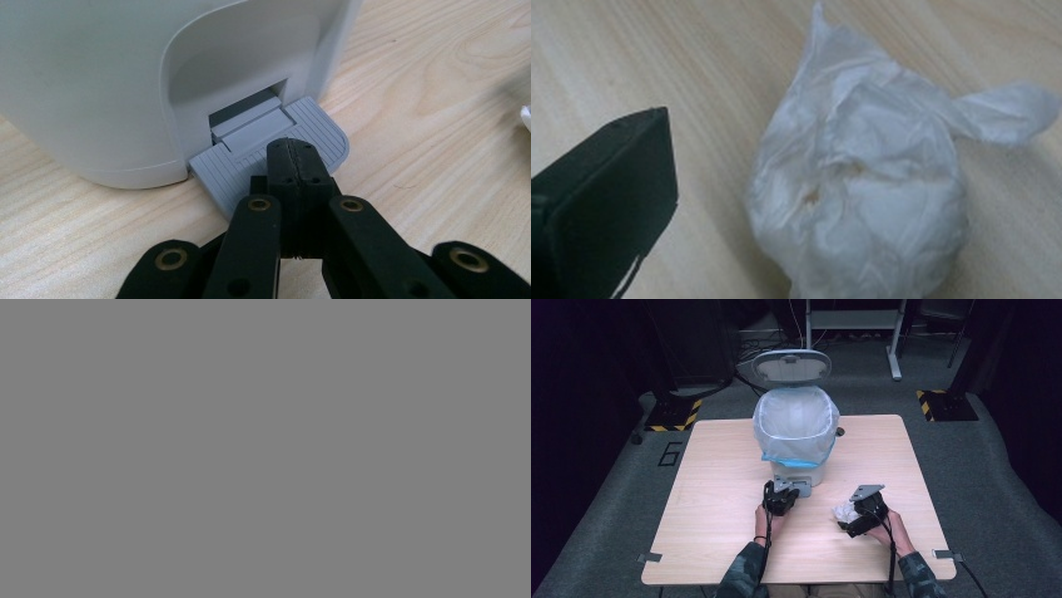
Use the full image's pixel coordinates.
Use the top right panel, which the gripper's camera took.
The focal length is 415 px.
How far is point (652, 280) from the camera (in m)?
0.121
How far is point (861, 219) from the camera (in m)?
0.095
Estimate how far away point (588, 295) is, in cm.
6.0
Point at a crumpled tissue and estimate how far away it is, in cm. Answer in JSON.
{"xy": [864, 187], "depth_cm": 9.0}
